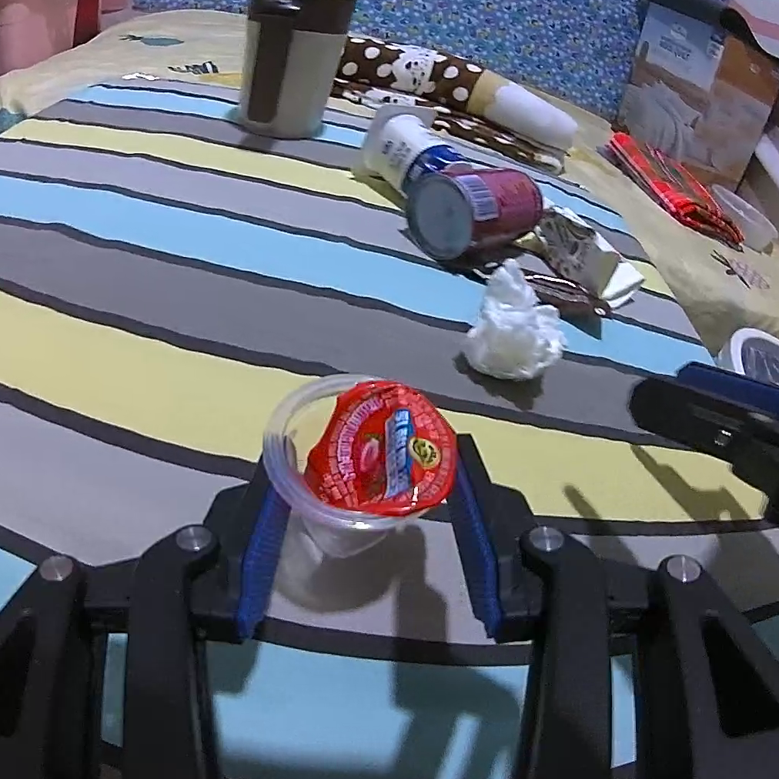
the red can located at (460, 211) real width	49 mm
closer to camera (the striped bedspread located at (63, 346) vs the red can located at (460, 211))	The striped bedspread
